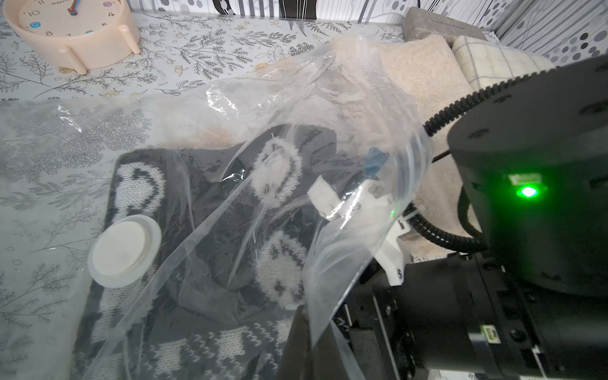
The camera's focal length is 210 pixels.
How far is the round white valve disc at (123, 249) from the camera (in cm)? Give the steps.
Actual size: about 5.2 cm
Edges: (101, 233), (149, 268)
Size in the image = sqrt((149 - 101)^2 + (268 - 233)^2) = 59 px
Distance from the camera = focal length * actual size / size in the image = 210 * 5.2 / 59 = 18.5 cm
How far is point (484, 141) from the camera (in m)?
0.07
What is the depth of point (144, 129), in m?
0.26
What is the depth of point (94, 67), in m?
0.28
